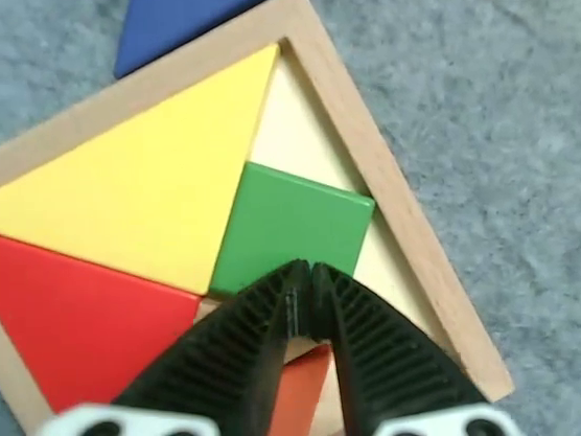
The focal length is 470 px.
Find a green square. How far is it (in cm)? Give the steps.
Position in the image: (291, 227)
Endpoints: (227, 226), (355, 264)
Size in pixels = √((355 − 227)² + (264 − 226)²) = 134 px
Actual size ≈ 3.5 cm
Distance from the camera = focal length × actual size / size in pixels = 470 × 3.5 / 134 = 12.3 cm
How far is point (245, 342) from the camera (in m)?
0.093
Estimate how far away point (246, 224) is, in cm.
12.3
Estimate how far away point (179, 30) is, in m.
0.121
